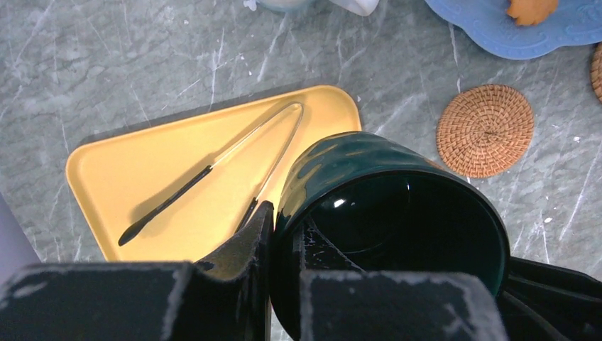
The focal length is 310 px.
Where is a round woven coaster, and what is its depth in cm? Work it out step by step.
Location: (485, 122)
Opposite edges: (436, 131), (532, 131)
Span in the image = 532 - 436 = 96 px
Real span ≈ 10.0 cm
Depth = focal length * real span / span in the image = 310 * 10.0 / 96 = 32.3 cm
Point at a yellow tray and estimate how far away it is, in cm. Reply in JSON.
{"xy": [128, 170], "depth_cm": 32.6}
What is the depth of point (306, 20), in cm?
28.8
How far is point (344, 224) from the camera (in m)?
0.18
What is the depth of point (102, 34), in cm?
29.0
